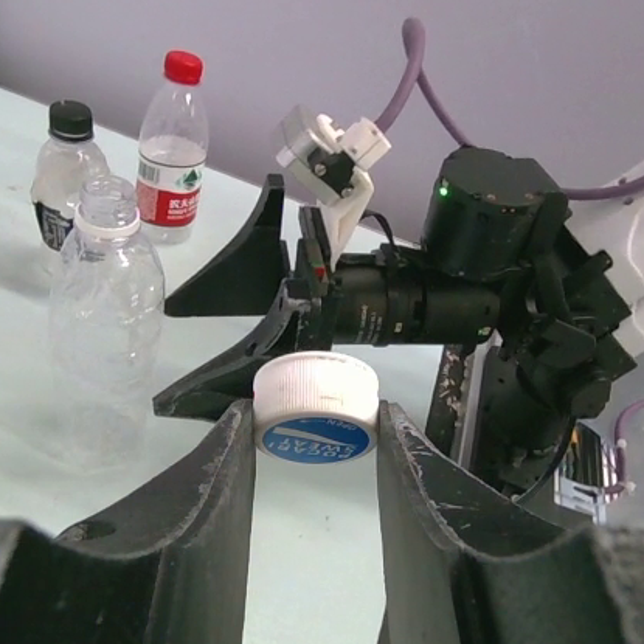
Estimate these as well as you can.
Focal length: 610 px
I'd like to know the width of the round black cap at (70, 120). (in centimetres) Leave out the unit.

2.9

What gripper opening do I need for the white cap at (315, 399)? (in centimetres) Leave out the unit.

2.8

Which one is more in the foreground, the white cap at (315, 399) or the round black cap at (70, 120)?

white cap

